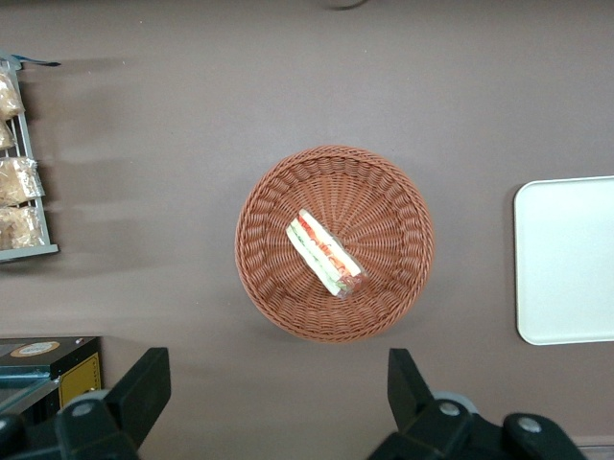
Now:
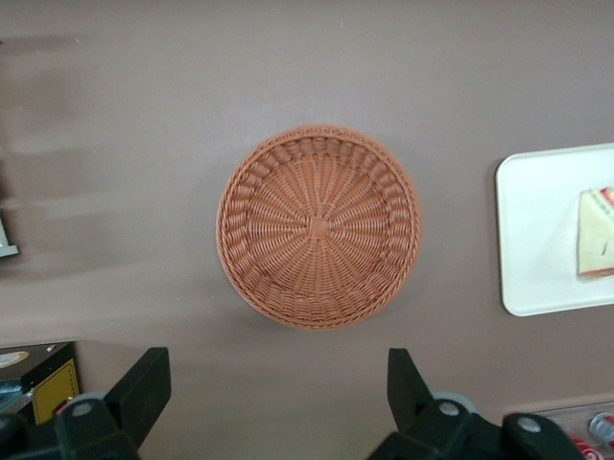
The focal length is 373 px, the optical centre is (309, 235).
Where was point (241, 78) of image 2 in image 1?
[267, 99]
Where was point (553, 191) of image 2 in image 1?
[573, 219]
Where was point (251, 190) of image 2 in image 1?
[271, 204]
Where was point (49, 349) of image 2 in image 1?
[77, 341]
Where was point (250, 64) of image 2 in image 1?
[277, 87]
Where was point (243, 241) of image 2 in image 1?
[260, 252]
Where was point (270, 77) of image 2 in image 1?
[294, 99]
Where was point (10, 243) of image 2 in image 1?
[51, 242]
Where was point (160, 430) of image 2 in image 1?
[172, 428]
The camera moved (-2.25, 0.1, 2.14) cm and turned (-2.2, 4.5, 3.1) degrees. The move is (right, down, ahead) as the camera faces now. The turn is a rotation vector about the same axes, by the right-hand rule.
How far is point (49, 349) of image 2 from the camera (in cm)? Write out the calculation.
Match in image 1: (77, 341)
Lens distortion: small
Corrected for the turn = (77, 341) rotated by (2.2, -4.5, -3.1) degrees = (43, 345)
Shift in x = 43 − 49 = -6 px, too small to triangulate
Depth ≈ 54.5 cm
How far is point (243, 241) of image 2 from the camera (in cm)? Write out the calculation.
Match in image 1: (260, 252)
Lens distortion: small
Corrected for the turn = (260, 252) rotated by (2.2, -4.5, -3.1) degrees = (231, 241)
Shift in x = 231 − 243 = -12 px
Pixels from centre = 231 − 309 = -78 px
Depth = (focal length × move right − pixels from centre × move ahead) / shift = (373 × (-2.25) − (-78) × 2.14) / (-12) = (-839.25 − (-166.92)) / (-12) = -672.33 / (-12) = 56.0 cm
